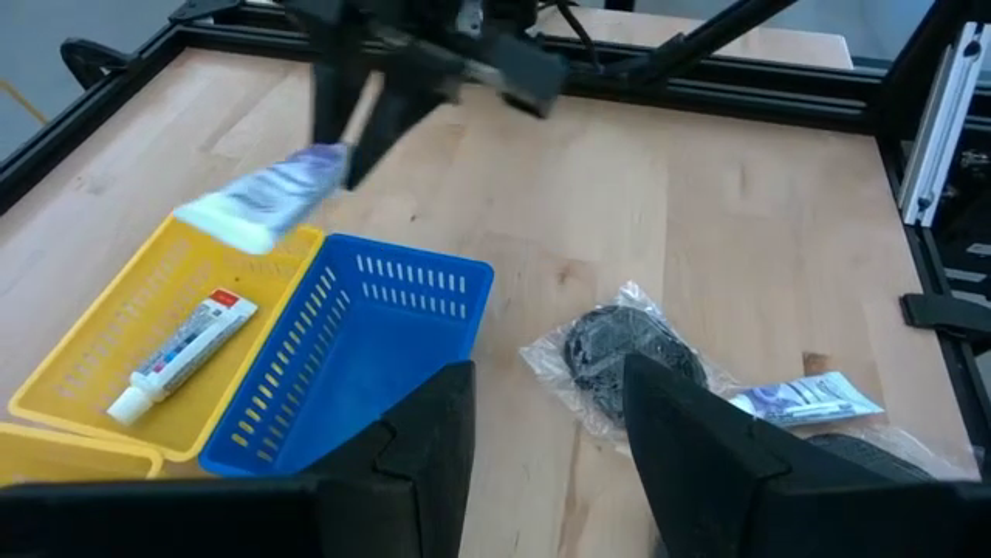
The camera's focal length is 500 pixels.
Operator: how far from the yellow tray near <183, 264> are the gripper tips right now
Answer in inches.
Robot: 12.8
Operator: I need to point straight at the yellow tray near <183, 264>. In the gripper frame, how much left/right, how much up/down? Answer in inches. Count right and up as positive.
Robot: (-9.0, -1.9)
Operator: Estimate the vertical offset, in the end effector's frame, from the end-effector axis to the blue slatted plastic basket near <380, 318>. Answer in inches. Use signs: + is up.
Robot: -3.3
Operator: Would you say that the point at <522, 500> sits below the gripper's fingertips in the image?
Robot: yes
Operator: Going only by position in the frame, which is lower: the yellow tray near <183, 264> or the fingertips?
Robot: the fingertips
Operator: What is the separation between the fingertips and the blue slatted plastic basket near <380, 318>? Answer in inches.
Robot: 9.9
